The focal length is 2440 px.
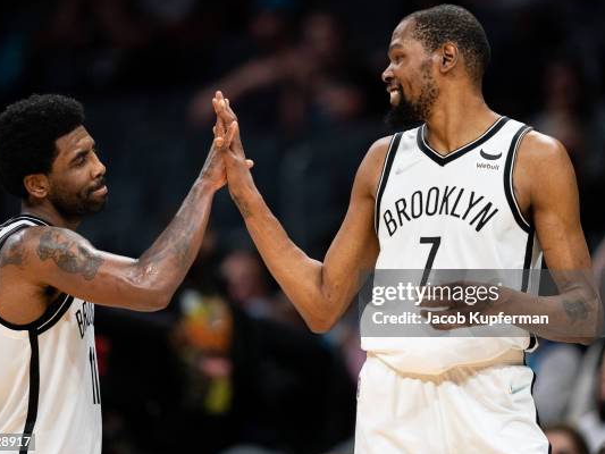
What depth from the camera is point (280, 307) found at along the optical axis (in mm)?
17812

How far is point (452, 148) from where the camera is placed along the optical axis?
9478 mm

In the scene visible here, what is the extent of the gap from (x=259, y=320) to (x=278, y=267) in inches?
251

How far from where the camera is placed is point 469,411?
8822mm

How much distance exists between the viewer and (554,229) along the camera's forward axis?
353 inches

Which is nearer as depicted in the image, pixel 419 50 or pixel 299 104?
pixel 419 50

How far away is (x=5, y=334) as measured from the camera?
9.24 m

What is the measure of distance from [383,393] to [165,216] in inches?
370

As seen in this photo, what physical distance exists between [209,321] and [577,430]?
4.21 meters

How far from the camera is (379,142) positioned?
32.6 ft

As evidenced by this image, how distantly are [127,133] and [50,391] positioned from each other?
12260 mm

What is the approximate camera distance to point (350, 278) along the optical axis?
9.86 metres

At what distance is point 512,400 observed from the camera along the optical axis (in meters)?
8.89

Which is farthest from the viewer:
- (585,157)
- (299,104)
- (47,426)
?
(299,104)

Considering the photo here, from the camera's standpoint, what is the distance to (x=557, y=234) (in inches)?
353

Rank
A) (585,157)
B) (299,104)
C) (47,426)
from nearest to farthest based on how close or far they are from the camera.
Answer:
(47,426) → (585,157) → (299,104)

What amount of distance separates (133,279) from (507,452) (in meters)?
1.65

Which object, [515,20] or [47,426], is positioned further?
[515,20]

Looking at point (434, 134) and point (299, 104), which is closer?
point (434, 134)

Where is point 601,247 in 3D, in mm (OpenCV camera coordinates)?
(1956, 138, 16005)

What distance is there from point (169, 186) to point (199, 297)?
4145 mm

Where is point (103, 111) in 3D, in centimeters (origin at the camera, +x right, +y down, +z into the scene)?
(-178, -103, 2192)

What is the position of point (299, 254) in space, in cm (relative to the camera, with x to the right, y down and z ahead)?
(-1, 11, 997)
